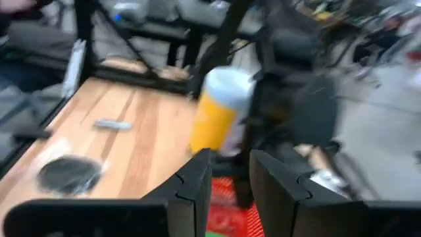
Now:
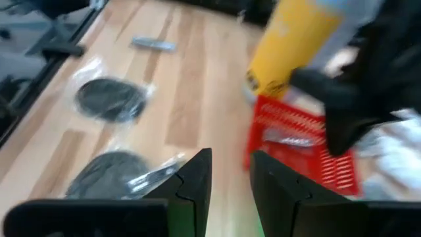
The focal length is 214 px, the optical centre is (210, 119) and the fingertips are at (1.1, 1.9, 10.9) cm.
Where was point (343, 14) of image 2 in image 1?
[235, 110]
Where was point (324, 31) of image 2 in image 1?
[227, 120]
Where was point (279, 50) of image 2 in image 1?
[204, 131]
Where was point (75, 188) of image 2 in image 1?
out of view
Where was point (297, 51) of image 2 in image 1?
[216, 132]
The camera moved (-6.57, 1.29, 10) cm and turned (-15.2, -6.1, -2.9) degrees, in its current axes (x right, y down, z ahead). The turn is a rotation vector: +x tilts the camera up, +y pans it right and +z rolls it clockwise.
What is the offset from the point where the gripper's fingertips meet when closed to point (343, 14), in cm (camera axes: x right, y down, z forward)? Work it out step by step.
In image 1: (235, 110)
Lens distortion: small
Corrected for the turn = (235, 110) rotated by (15.2, 6.1, 2.9) degrees = (262, 52)
Parallax in x = 262 - 343 = -81 px
Pixels from centre = 262 - 210 = 52 px
Depth = (focal length * move right - pixels from centre * move ahead) / parallax = (214 * (-6.57) - 52 * 10) / (-81) = (-1405.98 - 520) / (-81) = -1925.98 / (-81) = 23.8 cm
Right of the camera ≈ 15.0 cm
Down from the camera ≈ -11.8 cm
Offset = (right, down, depth) - fingertips = (15.0, -11.8, 23.8) - (1.1, 1.9, 10.9) = (13.9, -13.7, 12.9) cm
Is that point where the fingertips would close? no
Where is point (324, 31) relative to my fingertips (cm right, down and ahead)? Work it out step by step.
In image 1: (227, 120)
Lens distortion: small
Corrected for the turn = (227, 120) rotated by (15.2, 6.1, 2.9) degrees = (253, 63)
Parallax in x = 253 - 324 = -71 px
Pixels from centre = 253 - 210 = 43 px
Depth = (focal length * move right - pixels from centre * move ahead) / parallax = (214 * (-6.57) - 43 * 10) / (-71) = (-1405.98 - 430) / (-71) = -1835.98 / (-71) = 25.9 cm
Right of the camera ≈ 14.0 cm
Down from the camera ≈ -10.8 cm
Offset = (right, down, depth) - fingertips = (14.0, -10.8, 25.9) - (1.1, 1.9, 10.9) = (12.9, -12.7, 15.0) cm
Is that point where the fingertips would close? no
